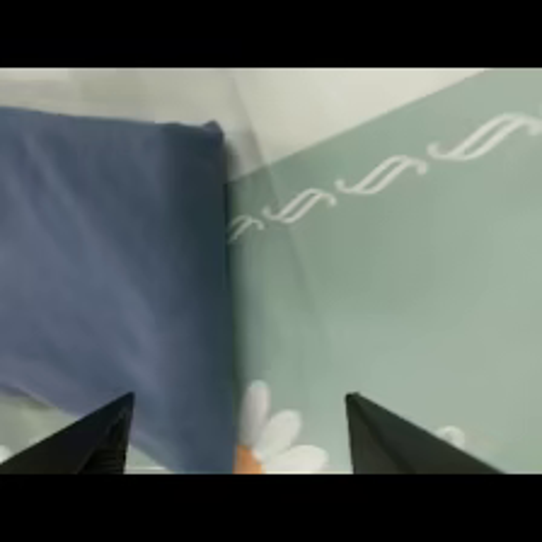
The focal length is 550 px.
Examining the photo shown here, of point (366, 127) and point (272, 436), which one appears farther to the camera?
point (272, 436)

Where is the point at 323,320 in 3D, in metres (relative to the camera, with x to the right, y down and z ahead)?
(0.036, 0.008, 0.227)

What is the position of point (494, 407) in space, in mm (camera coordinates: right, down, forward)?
(90, 37, 193)

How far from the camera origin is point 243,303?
251mm

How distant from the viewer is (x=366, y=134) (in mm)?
190

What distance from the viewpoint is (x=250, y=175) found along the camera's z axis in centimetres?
22.6

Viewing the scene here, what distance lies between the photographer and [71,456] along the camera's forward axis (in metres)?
0.14

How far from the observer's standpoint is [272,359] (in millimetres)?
252

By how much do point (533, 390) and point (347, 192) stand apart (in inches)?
3.61

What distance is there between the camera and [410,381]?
211 millimetres

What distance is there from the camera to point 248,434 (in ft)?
0.92

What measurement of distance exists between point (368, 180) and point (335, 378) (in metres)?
0.09

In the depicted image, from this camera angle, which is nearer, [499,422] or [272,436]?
[499,422]

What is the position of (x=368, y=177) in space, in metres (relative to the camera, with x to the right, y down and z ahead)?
(0.047, -0.043, 0.195)

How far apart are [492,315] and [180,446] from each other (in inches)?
5.86

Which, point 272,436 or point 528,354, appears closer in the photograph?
point 528,354

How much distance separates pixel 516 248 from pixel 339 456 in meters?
0.12

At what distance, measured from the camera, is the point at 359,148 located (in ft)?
0.63

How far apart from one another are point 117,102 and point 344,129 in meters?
0.12

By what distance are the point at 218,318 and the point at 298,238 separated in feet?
0.17

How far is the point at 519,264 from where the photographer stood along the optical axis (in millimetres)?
174
